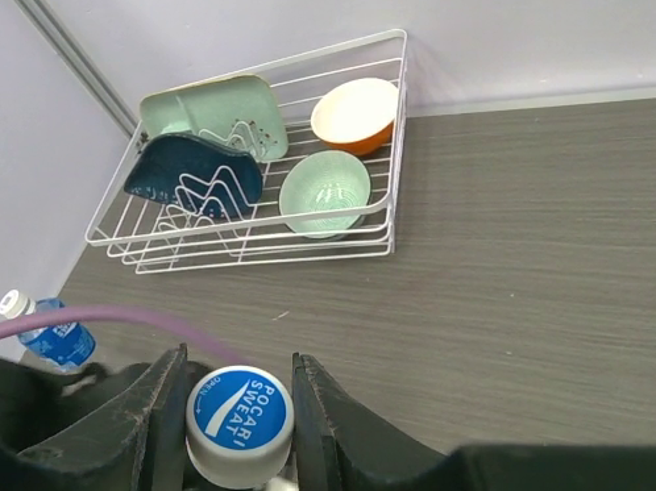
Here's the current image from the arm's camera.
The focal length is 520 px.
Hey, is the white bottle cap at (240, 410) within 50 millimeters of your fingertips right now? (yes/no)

yes

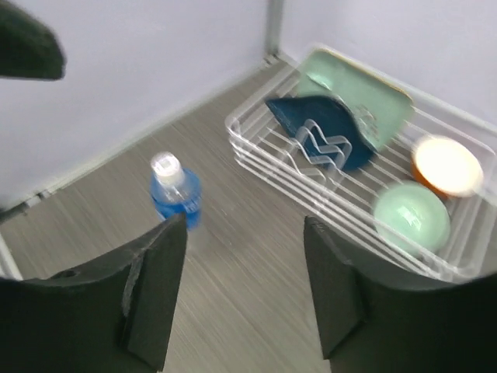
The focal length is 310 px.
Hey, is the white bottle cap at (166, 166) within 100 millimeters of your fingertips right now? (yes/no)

no

